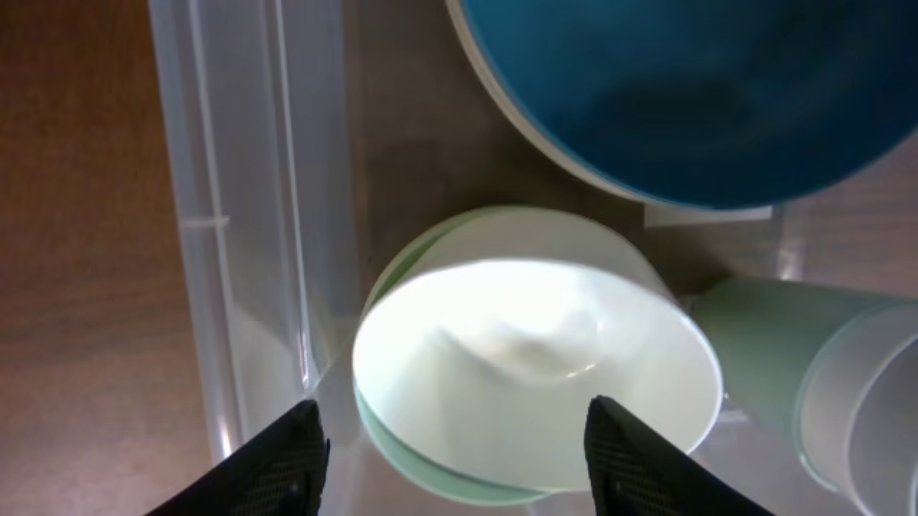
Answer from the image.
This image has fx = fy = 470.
Q: Gripper pointing at the white bowl located at column 464, row 407 with under 2 inches of offset from its axis? Write 1 for yes and 0 for no.
A: 0
Q: How far forward is the white bowl located at column 464, row 407, measured from the fingertips along where the gripper points, in inches? Round it. Digits only.
A: 3
